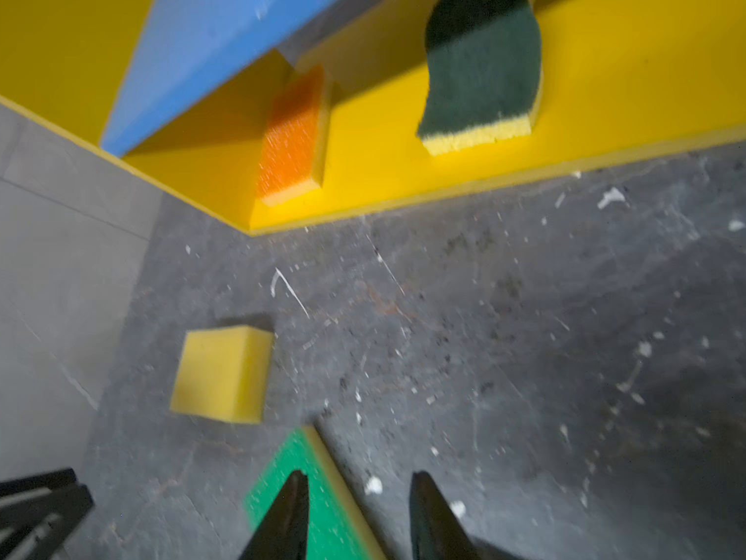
Suppose the yellow sponge seen at x=223, y=362 is rotated so it points at the scourer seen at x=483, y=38. Does it then point left or right in the camera's view? right
Treating the picture as a map oriented with south at the top, which is further south: the scourer or the yellow sponge seen at x=223, y=362? the scourer
To make space for a caption beside the yellow sponge seen at x=223, y=362, away from the scourer, should the image be padded on the left or right edge? left
Suppose the picture is drawn on a screen starting at its top row. Which shows up first, the yellow sponge seen at x=223, y=362 or the scourer? the scourer
If the camera focused exactly on the orange sponge seen at x=296, y=132, would the scourer be blurred because it lies behind the focus or in front of the focus? in front of the focus
